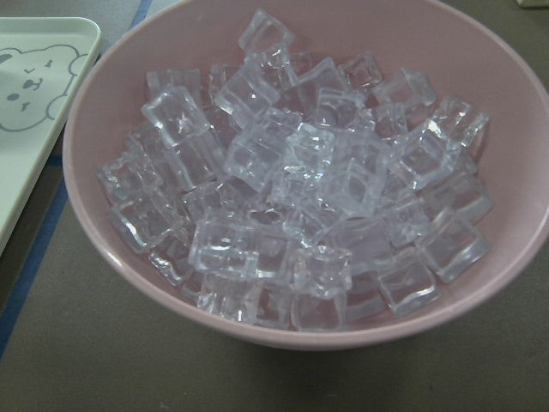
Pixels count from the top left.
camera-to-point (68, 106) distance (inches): 11.6
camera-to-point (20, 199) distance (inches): 9.8
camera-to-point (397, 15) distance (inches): 8.5
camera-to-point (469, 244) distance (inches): 6.7
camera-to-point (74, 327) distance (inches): 8.4
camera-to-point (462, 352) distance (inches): 7.9
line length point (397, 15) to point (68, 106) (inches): 9.3
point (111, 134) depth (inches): 7.4
